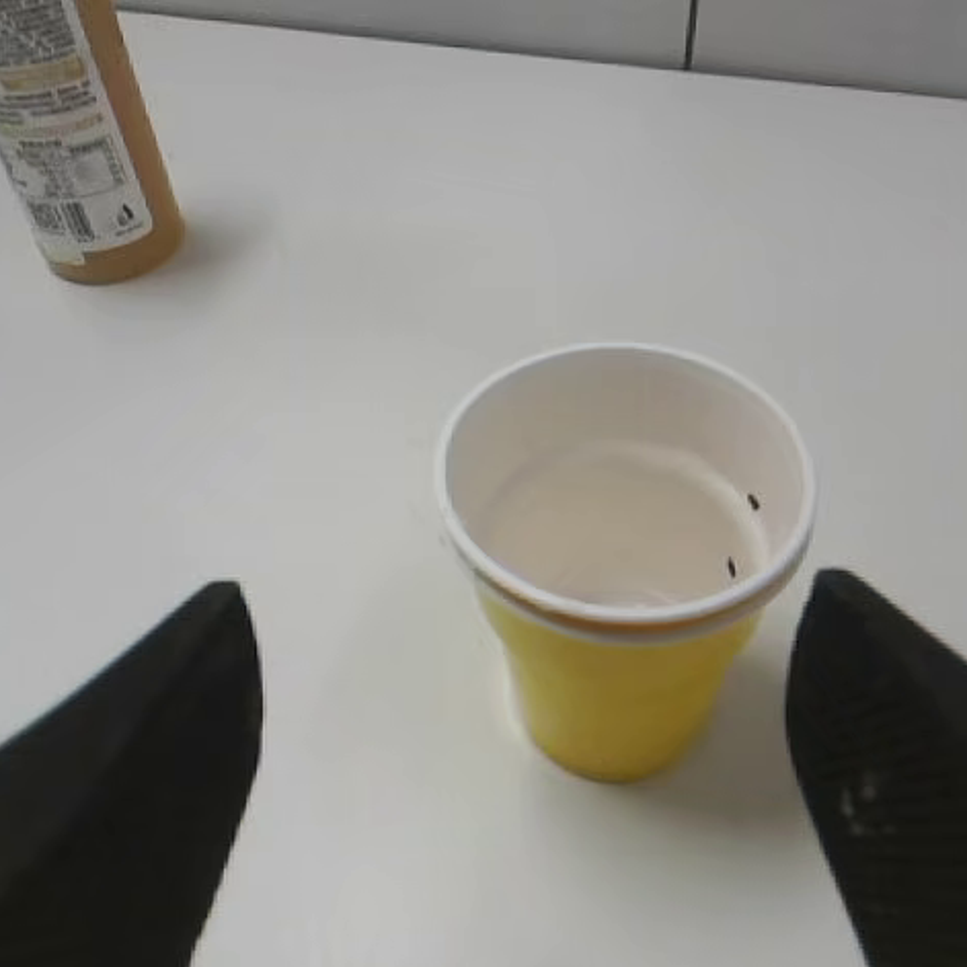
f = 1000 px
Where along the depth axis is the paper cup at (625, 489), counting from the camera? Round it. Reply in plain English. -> 23 cm, roughly.
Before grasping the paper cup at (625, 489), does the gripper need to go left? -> No
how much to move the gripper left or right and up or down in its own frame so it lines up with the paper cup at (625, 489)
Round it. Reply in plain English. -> Move 2 cm to the right and 3 cm down.
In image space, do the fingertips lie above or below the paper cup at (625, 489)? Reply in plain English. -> The fingertips appear below the paper cup at (625, 489) in the picture.
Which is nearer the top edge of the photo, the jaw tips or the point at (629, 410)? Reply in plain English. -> The point at (629, 410) is nearer the top of the photo than the jaw tips.
